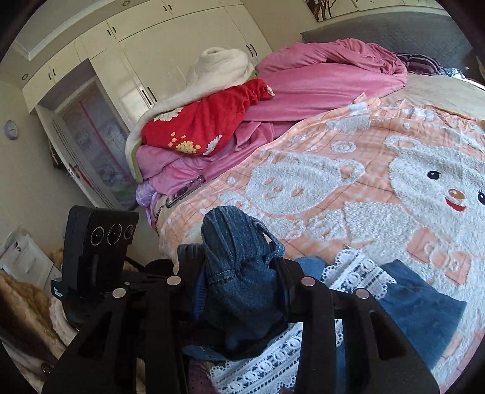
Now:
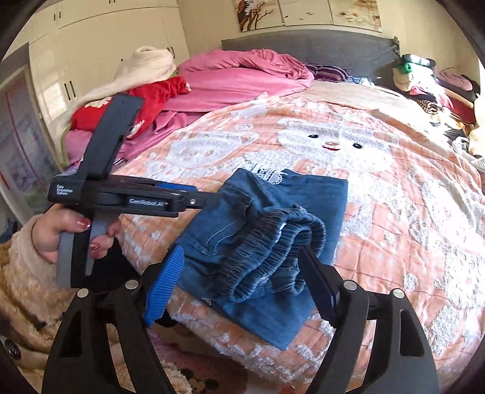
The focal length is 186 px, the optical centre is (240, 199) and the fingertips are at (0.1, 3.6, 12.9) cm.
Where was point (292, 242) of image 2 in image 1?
out of view
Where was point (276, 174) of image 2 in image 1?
[382, 274]
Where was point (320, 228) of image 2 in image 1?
out of view
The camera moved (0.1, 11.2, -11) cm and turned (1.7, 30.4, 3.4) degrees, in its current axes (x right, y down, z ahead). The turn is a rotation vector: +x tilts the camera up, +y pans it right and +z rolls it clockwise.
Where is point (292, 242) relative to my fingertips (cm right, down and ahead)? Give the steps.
Match in image 1: out of view, so can't triangulate
Depth ≈ 18.5 cm
Right of the camera ≈ 5.4 cm
Down from the camera ≈ 4.4 cm
From the fingertips = (right, down, depth) − fingertips = (5.4, 4.4, 18.5) − (0.1, 3.6, 12.9) = (5.3, 0.8, 5.6) cm
Would closing now pinch that exact spot? no
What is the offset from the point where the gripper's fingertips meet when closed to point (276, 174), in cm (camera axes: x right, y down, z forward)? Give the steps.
Match in image 1: (382, 274)
Lens distortion: too large to triangulate
Depth ≈ 27.4 cm
Right of the camera ≈ 5.4 cm
Down from the camera ≈ -3.8 cm
From the fingertips = (right, down, depth) − fingertips = (5.4, -3.8, 27.4) − (0.1, 3.6, 12.9) = (5.3, -7.4, 14.5) cm
Would closing now pinch that exact spot? no
